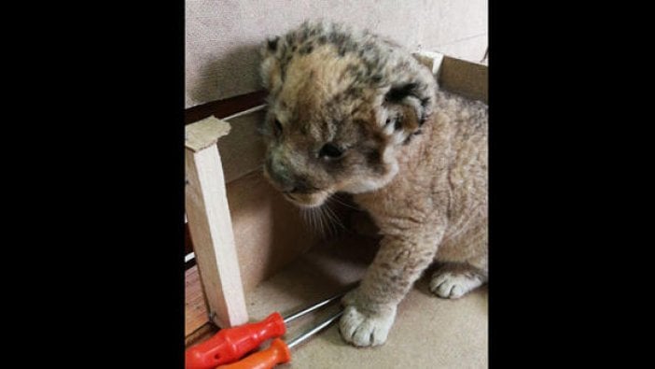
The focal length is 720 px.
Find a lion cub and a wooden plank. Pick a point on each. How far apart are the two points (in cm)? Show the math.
Lion cub: pixel (379, 160), depth ≈ 59.6 cm
Wooden plank: pixel (214, 235), depth ≈ 57.9 cm
Difference across the image ≈ 14.7 cm
Depth difference = 59.6 - 57.9 = 1.7 cm
Total distance = √(difference across the image² + depth difference²) = √(14.7² + 1.7²) = 14.8 cm
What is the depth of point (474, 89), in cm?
75.8
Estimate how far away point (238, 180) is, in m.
0.64
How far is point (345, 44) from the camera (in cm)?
58.1
